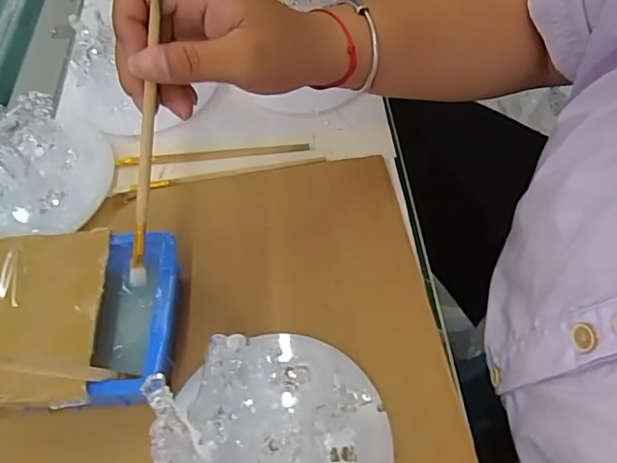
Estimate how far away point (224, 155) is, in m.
0.434
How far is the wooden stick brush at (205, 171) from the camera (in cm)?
42.1
